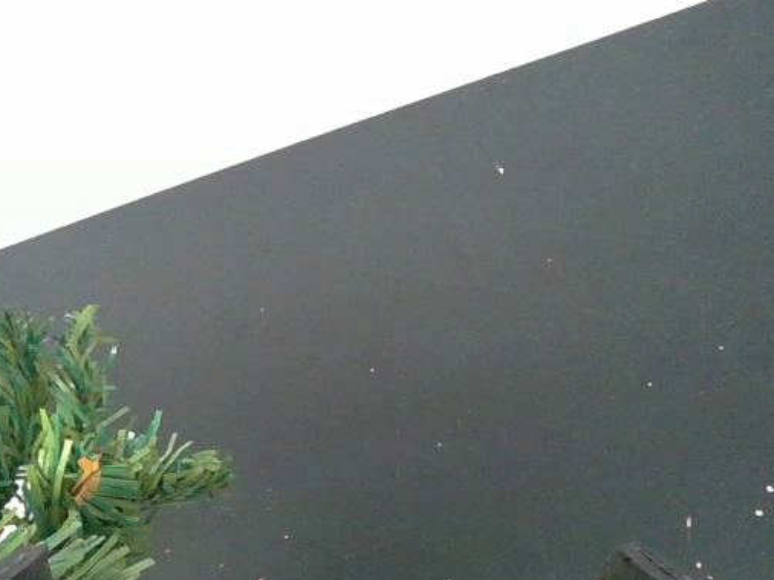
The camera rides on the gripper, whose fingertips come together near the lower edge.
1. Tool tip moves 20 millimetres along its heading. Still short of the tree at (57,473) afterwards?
Yes
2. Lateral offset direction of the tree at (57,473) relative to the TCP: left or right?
Should be left.
